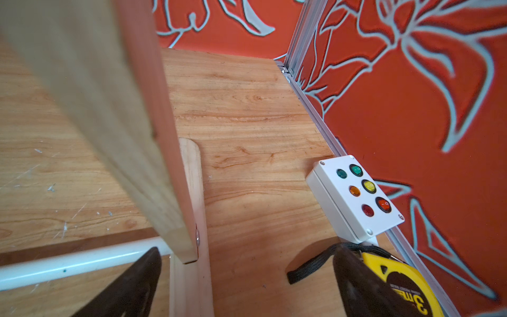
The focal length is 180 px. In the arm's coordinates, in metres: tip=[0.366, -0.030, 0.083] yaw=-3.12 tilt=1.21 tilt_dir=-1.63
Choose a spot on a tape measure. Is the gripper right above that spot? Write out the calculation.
Tape measure: pixel (397, 273)
Spot straight below the gripper: (231, 281)
Gap right in the picture ≈ 0.140 m
Gap up in the picture ≈ 0.007 m
Picture right, in the arm's axes = (cos(yaw), sin(yaw)) = (cos(-3.12), sin(-3.12)) = (-1.000, -0.022)
Picture up, in the arm's axes = (-sin(yaw), cos(yaw)) = (0.022, -1.000)
Move = gap right × picture right + gap up × picture up = 0.140 × (-1.000, -0.022) + 0.007 × (0.022, -1.000) = (-0.140, -0.010) m
New position = tip + move = (0.366, -0.030) + (-0.140, -0.010) = (0.226, -0.040) m
Distance to move = √((-0.140)² + (-0.010)²) = 0.140 m
Lined up (within 0.02 m)? 0.140 ≥ 0.02, so no
